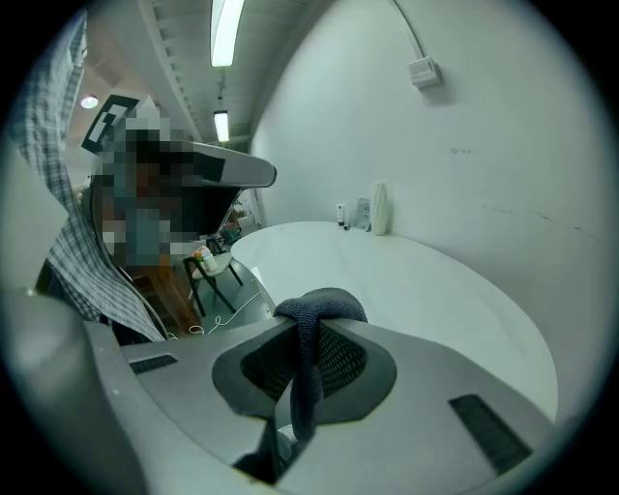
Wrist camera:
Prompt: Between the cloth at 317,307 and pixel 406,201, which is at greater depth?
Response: pixel 406,201

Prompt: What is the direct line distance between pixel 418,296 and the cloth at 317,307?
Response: 0.277 m

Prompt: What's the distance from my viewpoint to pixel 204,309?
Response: 1.231 m

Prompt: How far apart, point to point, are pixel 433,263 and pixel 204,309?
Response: 1.780 m

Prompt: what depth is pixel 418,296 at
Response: 0.251 m

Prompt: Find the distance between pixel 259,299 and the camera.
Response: 1.373 m

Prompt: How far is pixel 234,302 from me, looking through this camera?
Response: 1.347 m

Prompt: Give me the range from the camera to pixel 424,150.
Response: 0.351 m

